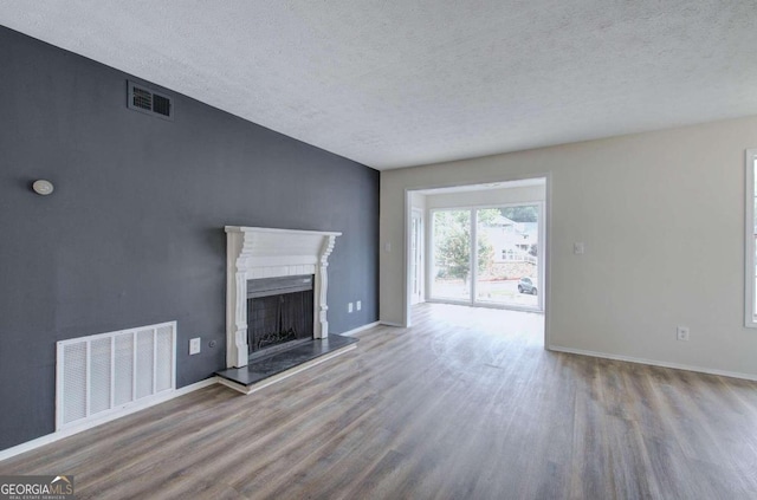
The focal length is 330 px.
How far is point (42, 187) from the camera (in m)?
2.025
